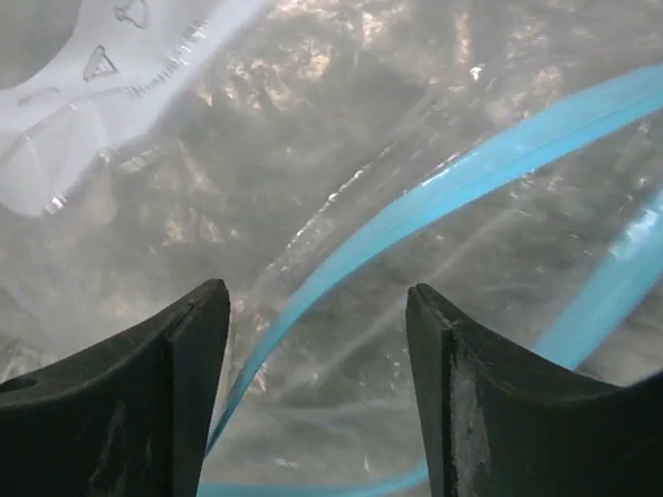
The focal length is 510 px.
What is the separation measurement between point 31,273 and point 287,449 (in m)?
0.117

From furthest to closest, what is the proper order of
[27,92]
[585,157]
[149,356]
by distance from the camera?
[27,92] → [585,157] → [149,356]

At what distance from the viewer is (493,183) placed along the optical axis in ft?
0.527

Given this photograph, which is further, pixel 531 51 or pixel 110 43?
pixel 110 43

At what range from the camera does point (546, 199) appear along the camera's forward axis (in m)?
0.157

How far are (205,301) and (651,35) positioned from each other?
154 mm

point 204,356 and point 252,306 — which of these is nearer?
point 204,356

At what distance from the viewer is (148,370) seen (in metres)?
0.087

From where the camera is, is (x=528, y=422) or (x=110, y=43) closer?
(x=528, y=422)

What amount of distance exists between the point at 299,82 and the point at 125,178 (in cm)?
7.3

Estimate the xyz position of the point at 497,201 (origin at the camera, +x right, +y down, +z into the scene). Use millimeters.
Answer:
(53, -15, 160)

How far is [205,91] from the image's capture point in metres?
0.182

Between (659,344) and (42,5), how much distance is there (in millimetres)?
250

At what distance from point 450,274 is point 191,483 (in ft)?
0.311

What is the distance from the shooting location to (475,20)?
0.163 m

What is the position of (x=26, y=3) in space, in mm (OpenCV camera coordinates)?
(-121, -97, 199)

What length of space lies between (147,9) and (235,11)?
1.40 inches

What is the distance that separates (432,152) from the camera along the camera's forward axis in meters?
0.165

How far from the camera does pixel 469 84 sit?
163 millimetres

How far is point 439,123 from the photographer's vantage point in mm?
165

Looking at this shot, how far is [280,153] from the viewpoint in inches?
6.90

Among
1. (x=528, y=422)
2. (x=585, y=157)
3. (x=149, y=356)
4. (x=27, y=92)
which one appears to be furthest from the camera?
(x=27, y=92)

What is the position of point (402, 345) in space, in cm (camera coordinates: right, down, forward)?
(2.3, 3.1, 16.5)
